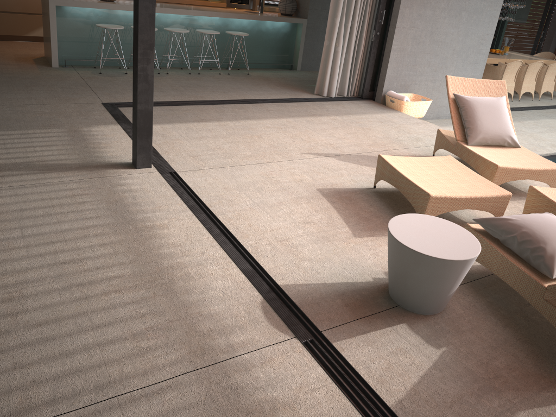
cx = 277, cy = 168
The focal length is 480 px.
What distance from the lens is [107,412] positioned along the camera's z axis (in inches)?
67.8

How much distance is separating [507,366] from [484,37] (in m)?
6.63

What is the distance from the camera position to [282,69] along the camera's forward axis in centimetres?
862

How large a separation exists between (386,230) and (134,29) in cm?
229

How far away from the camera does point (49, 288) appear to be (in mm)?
2314

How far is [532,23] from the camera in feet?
46.3

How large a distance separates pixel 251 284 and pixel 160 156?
73.5 inches

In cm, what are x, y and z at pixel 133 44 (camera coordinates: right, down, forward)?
(-105, -90, 348)

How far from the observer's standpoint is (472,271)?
2972 mm

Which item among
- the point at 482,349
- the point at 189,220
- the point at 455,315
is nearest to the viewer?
the point at 482,349

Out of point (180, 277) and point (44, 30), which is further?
point (44, 30)

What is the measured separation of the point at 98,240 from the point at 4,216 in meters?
0.63

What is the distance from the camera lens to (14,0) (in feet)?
25.6

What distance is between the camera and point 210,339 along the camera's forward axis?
212cm

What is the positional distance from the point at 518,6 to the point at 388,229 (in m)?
10.3

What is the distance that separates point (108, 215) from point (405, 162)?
2.30 meters

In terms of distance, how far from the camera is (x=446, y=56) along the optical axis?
7388mm

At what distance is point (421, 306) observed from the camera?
247 centimetres

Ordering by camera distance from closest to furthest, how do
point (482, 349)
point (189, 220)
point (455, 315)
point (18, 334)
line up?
point (18, 334) → point (482, 349) → point (455, 315) → point (189, 220)

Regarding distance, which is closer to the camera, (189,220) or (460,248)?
(460,248)

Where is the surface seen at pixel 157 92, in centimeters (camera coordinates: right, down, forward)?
(-152, -96, 605)

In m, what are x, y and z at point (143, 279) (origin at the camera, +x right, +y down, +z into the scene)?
(-0.69, 0.57, 2.46)

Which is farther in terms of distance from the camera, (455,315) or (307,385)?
(455,315)
